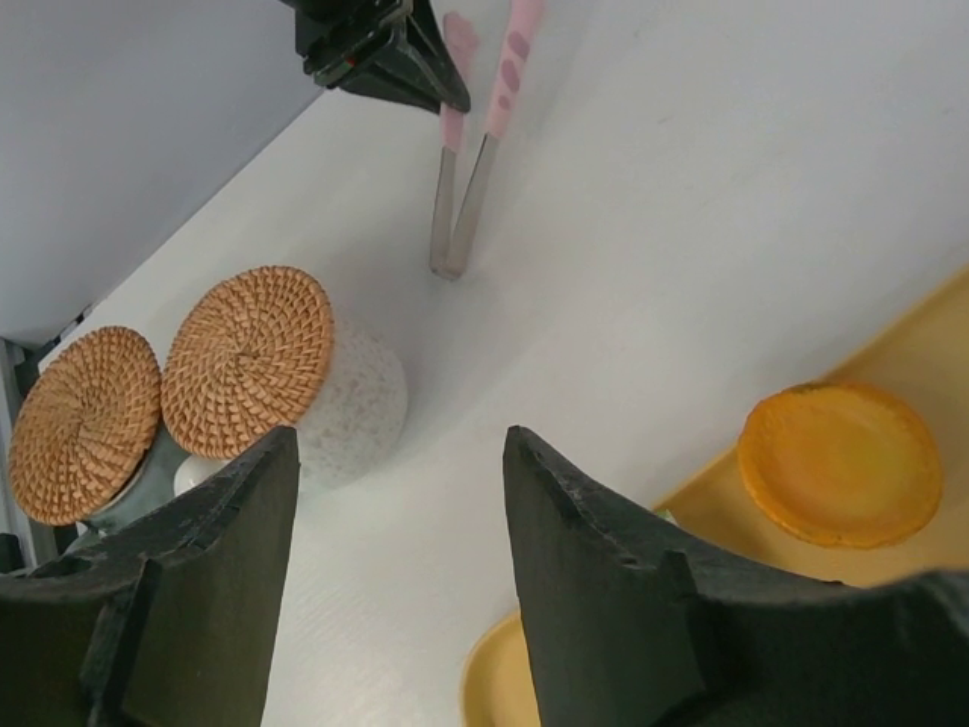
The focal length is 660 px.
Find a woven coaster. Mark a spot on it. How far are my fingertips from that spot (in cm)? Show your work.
Where the fingertips would meet: pixel (401, 438), depth ≈ 14.9 cm
Woven coaster: pixel (84, 432), depth ≈ 33.2 cm
Ahead = object depth - fingertip depth = 33.2 - 14.9 = 18.3 cm
Right of the fingertips ≈ -16.4 cm
Down from the fingertips ≈ 1.8 cm
Distance = sqrt(ahead^2 + right^2 + down^2) = sqrt(18.3^2 + (-16.4)^2 + 1.8^2) = 24.6 cm
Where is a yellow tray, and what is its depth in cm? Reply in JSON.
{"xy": [957, 356], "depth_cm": 25.2}
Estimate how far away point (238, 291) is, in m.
0.320
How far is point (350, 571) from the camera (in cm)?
33.8
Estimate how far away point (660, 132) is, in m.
0.356
